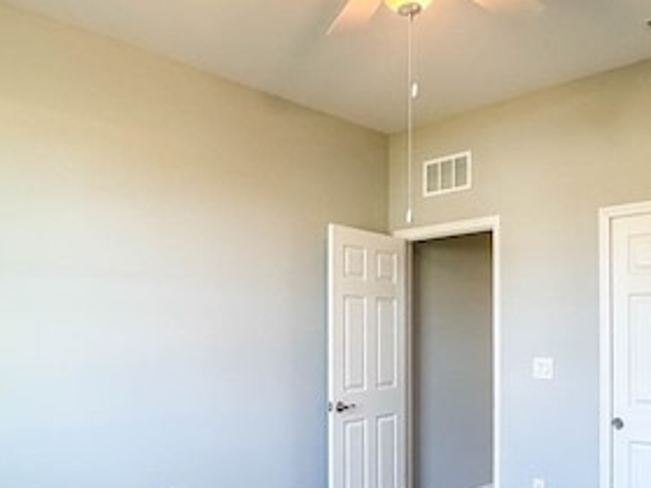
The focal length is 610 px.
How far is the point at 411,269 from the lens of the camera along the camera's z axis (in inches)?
188

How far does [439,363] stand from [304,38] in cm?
277

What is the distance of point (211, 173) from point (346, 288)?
3.64ft

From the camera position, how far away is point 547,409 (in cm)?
357

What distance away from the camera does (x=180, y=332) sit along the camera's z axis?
348 centimetres

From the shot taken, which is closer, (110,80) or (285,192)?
(110,80)

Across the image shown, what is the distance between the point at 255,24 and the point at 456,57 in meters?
1.09

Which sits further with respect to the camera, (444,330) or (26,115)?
(444,330)

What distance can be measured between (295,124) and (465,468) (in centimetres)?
311

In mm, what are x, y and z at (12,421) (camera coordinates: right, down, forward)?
(-1439, 845, 2875)

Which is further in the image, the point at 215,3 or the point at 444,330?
the point at 444,330

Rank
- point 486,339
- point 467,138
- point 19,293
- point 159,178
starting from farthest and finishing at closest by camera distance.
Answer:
1. point 486,339
2. point 467,138
3. point 159,178
4. point 19,293

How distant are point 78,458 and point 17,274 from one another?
0.94 meters

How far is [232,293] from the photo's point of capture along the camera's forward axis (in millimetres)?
3735

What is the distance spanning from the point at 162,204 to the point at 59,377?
1063 mm

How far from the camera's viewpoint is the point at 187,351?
3489 mm

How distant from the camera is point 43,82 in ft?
10.6

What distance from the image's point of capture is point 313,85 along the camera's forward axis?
3.94 metres

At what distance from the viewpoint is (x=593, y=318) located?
3.43 metres

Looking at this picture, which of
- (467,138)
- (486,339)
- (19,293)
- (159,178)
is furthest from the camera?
(486,339)

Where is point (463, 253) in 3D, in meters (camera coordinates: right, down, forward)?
(1.21, 0.11, 5.26)

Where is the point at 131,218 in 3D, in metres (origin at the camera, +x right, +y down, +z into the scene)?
(-1.01, -0.10, 3.40)

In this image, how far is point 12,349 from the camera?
293cm
